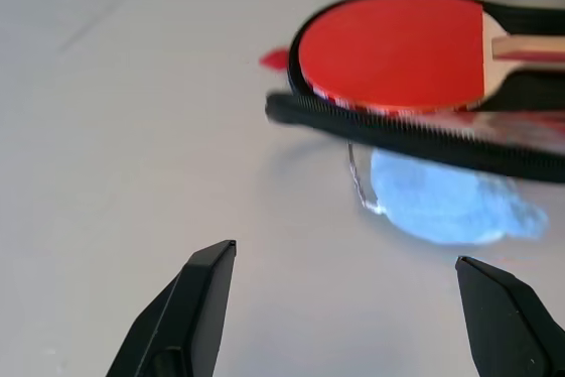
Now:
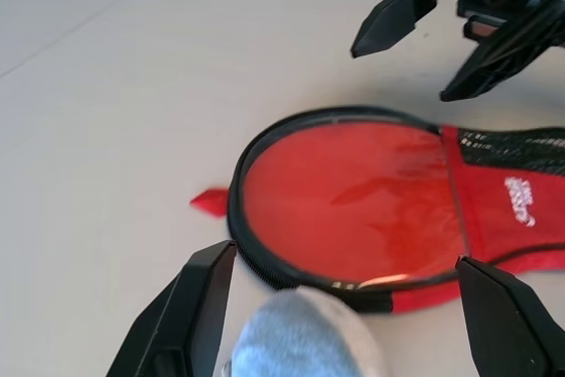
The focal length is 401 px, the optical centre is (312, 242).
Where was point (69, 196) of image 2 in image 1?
[224, 39]
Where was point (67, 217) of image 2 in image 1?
[224, 53]
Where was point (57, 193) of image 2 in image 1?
[215, 37]
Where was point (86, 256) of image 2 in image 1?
[238, 80]
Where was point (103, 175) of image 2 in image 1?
[249, 25]
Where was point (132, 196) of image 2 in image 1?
[271, 40]
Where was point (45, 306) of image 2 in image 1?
[212, 110]
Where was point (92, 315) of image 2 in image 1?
[244, 117]
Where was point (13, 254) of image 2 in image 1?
[188, 77]
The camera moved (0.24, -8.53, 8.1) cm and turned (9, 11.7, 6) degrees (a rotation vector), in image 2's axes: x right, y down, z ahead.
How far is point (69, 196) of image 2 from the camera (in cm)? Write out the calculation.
Same point in image 1: (224, 39)
Lens distortion: small
Corrected for the turn = (224, 39) rotated by (-9, -11.7, -6) degrees = (123, 116)
Shift in y = 116 - 196 = -80 px
Pixels from centre = 116 - 242 = -126 px
Depth = (focal length * move down - pixels from centre * move ahead) / shift = (401 * (-8.53) - (-126) * 8.1) / (-80) = (-3420.53 - (-1020.6)) / (-80) = -2399.93 / (-80) = 30.0 cm
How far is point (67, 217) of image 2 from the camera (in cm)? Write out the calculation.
Same point in image 1: (224, 53)
Lens distortion: small
Corrected for the turn = (224, 53) rotated by (-9, -11.7, -6) degrees = (124, 129)
Shift in y = 129 - 217 = -88 px
Pixels from centre = 129 - 242 = -113 px
Depth = (focal length * move down - pixels from centre * move ahead) / shift = (401 * (-8.53) - (-113) * 8.1) / (-88) = (-3420.53 - (-915.3)) / (-88) = -2505.23 / (-88) = 28.5 cm
